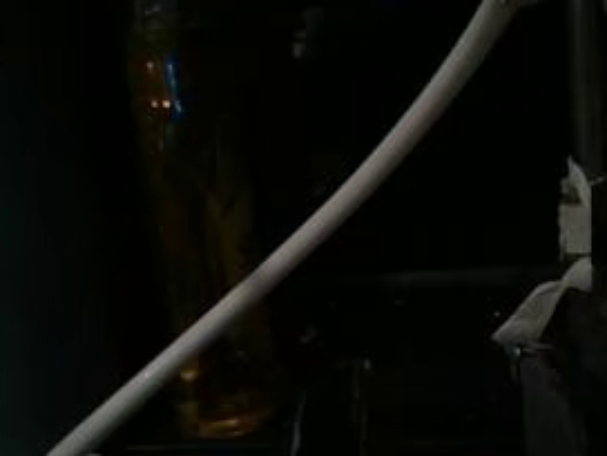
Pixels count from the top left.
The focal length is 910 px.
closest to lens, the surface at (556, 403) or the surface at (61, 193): The surface at (556, 403)
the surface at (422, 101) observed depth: 34.0 cm
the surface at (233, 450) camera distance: 45.0 cm
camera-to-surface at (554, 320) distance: 42.1 cm
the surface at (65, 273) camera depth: 43.3 cm
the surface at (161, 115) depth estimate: 42.5 cm
